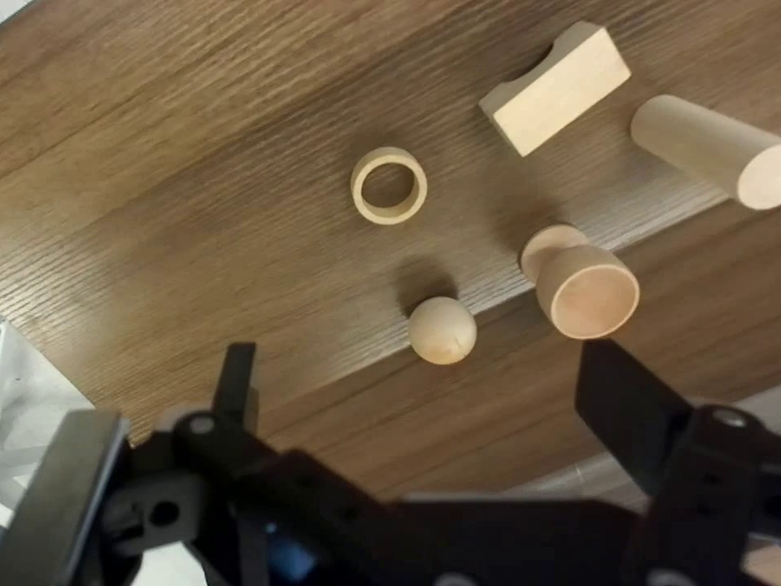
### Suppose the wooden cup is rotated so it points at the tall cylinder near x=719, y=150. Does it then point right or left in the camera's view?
right

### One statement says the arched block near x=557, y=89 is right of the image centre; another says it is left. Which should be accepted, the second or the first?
the first

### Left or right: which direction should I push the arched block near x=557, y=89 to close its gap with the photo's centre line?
left

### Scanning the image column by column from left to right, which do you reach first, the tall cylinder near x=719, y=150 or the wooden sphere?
the wooden sphere

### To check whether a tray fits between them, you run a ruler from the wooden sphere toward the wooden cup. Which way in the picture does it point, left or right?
right

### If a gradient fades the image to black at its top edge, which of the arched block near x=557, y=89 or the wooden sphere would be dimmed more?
the arched block

